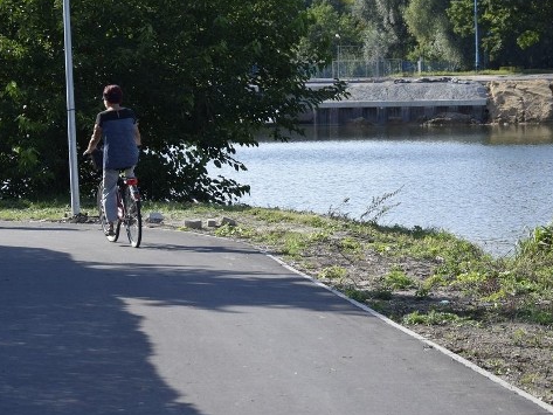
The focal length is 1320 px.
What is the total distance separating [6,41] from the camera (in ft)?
76.4

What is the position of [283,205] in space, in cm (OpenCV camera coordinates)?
(16, -5, 3018)

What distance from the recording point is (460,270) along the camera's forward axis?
13.9 m

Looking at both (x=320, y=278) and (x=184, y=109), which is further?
(x=184, y=109)

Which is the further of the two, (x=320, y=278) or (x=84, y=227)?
(x=84, y=227)

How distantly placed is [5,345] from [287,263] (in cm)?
543

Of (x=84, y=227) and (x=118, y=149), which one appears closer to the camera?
(x=118, y=149)

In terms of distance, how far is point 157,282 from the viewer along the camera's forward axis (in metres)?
12.3

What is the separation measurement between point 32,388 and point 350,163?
38.3 meters

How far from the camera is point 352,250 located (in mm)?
15543

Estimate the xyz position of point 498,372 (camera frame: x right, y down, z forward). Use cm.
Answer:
(144, 107, 864)

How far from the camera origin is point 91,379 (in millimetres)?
8043

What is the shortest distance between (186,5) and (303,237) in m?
9.91

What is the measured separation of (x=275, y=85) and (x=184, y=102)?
111 inches

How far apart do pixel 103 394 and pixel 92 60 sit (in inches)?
698

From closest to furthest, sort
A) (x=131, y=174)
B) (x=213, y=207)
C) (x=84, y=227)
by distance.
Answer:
(x=131, y=174) < (x=84, y=227) < (x=213, y=207)

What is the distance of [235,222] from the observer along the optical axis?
18.2m

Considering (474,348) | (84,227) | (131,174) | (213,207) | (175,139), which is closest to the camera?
(474,348)

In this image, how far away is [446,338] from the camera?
387 inches

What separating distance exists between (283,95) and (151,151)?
9.66 feet

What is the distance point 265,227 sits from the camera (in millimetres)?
17849

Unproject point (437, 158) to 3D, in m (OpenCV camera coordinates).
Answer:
(5.77, -1.76, 47.44)

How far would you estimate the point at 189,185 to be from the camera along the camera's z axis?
2666cm
